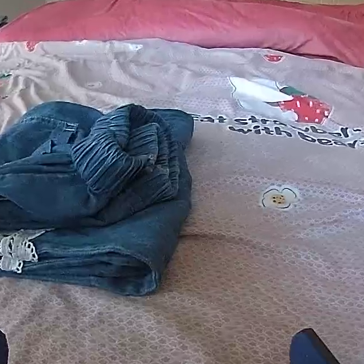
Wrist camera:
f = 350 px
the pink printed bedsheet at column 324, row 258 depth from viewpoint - 21.5 centimeters
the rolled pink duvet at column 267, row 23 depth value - 71.3 centimeters
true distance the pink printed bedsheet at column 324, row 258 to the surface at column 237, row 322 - 8.1 centimeters
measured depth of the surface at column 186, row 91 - 50.8 centimeters
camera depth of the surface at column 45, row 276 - 20.1 centimeters
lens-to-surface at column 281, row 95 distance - 47.6 centimeters
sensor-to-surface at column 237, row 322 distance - 17.4 centimeters
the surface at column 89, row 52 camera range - 73.9 centimeters
